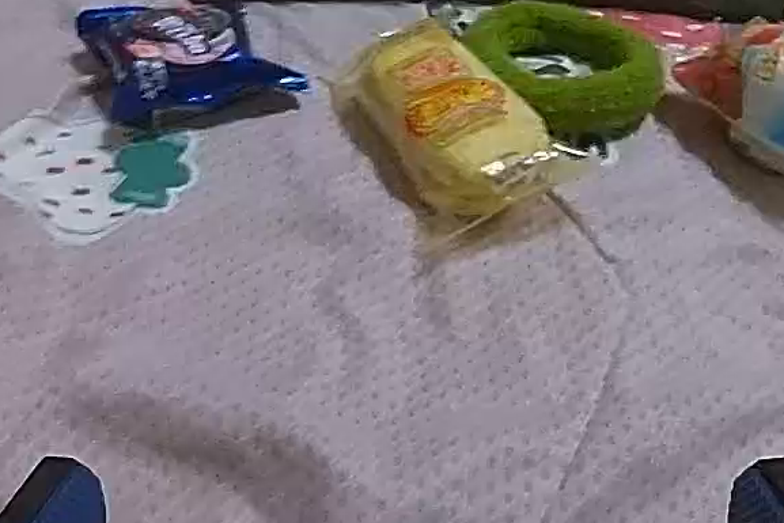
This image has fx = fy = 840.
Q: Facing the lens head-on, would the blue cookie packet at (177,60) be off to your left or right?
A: Right.
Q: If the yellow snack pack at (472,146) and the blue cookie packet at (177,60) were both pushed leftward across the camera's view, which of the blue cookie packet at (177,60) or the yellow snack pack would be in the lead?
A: The blue cookie packet.
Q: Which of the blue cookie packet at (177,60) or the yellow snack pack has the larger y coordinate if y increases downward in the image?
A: The yellow snack pack.
